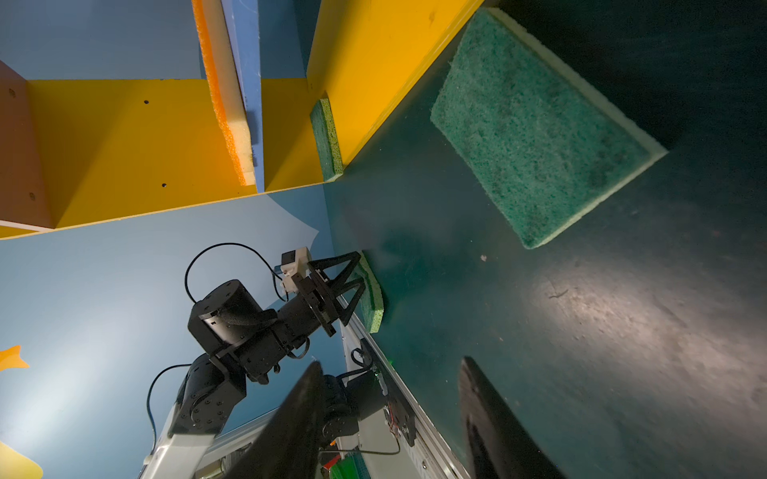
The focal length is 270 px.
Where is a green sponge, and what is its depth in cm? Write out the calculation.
Pixel: (549, 147)
Edges: (467, 26), (598, 202)
Apparent size = √((598 − 467)² + (202 − 26)²) = 219 px
Physical size ≈ 11.6 cm
Depth = focal length × physical size / apparent size = 270 × 11.6 / 219 = 14.3 cm
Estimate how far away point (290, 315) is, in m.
0.37
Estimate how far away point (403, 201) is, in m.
0.31
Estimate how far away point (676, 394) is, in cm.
12.3
